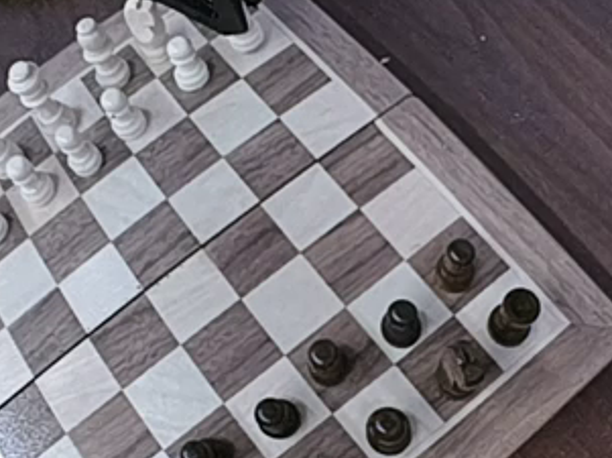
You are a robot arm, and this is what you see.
the spot at (13, 174) depth estimate - 28.6 cm
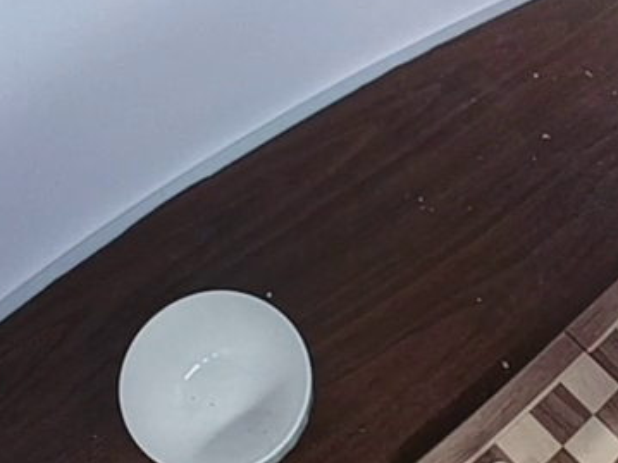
the spot at (336, 229) depth estimate - 45.6 cm
